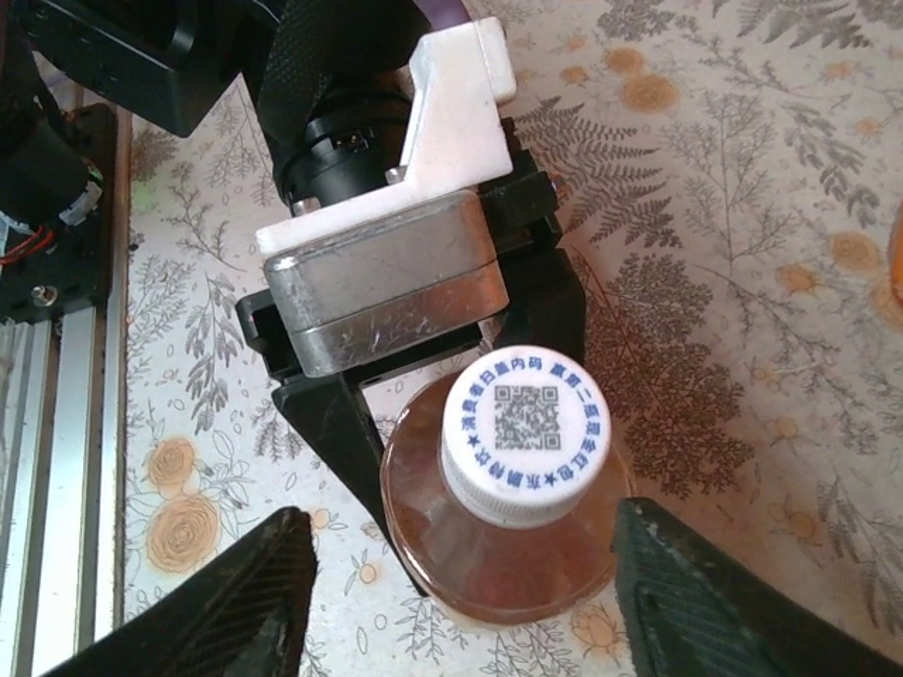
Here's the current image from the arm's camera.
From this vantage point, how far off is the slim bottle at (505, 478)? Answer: 8.9 cm.
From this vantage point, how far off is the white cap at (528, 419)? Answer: 9.3 cm.
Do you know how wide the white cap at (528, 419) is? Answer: 2.8 cm.
